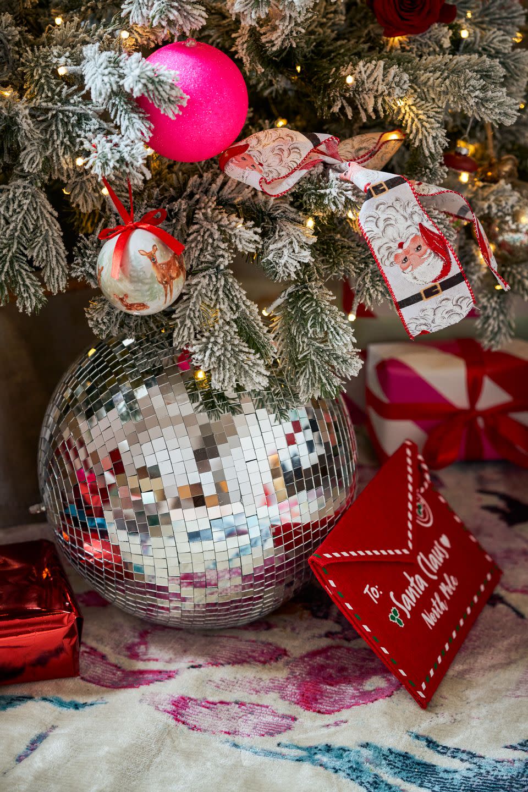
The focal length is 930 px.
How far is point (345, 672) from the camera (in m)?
0.94
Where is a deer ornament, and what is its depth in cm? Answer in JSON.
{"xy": [140, 261], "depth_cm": 80.9}
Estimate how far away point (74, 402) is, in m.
0.94
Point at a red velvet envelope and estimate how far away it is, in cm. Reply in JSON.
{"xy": [407, 572], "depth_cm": 96.7}
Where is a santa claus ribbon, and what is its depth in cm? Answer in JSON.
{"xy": [379, 221], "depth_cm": 83.5}
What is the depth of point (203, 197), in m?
0.89
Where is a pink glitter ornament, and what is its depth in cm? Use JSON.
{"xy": [203, 102], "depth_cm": 79.8}
